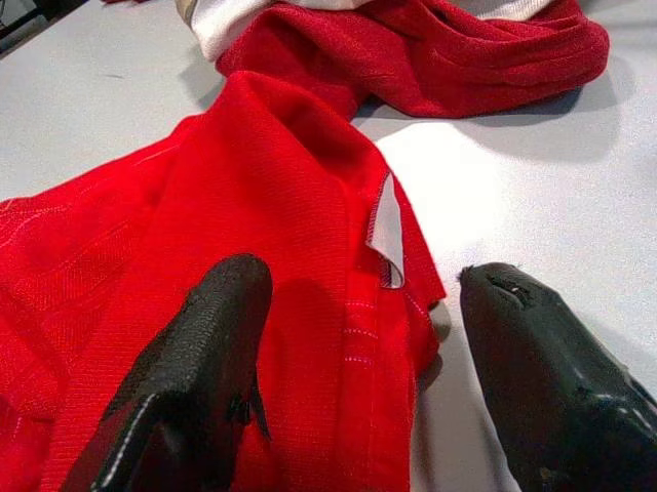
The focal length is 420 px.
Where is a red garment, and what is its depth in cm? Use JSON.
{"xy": [434, 60], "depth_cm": 17.9}
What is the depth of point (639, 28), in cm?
18.4
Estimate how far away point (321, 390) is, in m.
0.097
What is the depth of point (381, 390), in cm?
9.4
